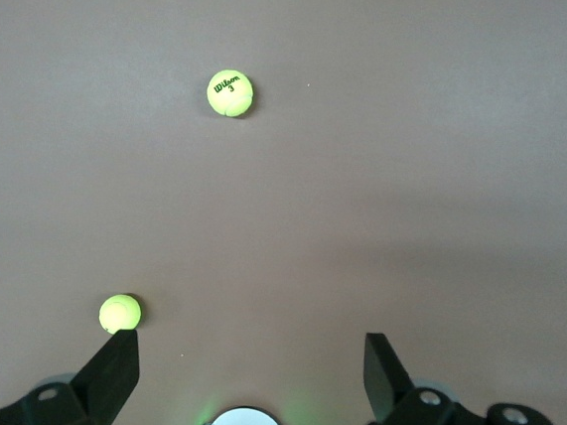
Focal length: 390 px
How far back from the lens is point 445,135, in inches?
24.7 inches, roughly.
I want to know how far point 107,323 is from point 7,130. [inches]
I'd say 14.4 inches.
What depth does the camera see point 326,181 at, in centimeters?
Around 64.5 centimeters.
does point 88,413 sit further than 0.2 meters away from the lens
no
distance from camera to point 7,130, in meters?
I'd say 0.631 meters.
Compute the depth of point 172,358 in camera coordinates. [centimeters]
Approximately 71.7 centimeters.
